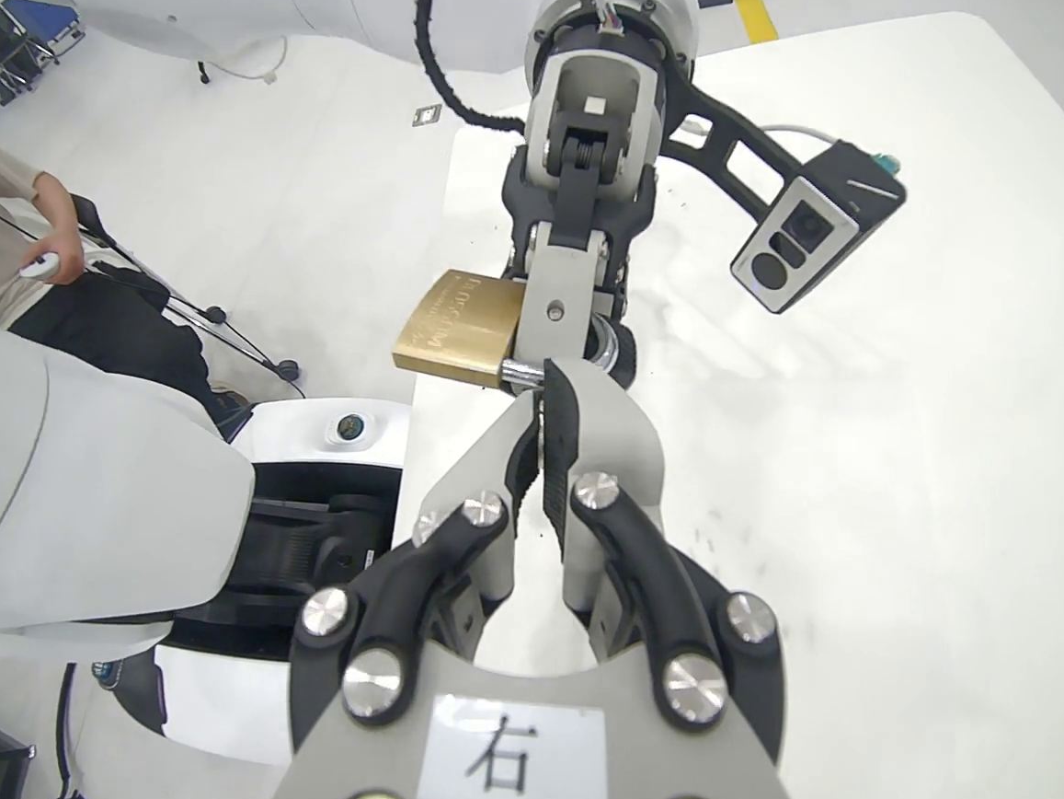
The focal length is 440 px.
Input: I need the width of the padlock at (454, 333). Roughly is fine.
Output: About 4 cm.
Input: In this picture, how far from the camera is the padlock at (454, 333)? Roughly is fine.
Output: About 14 cm.
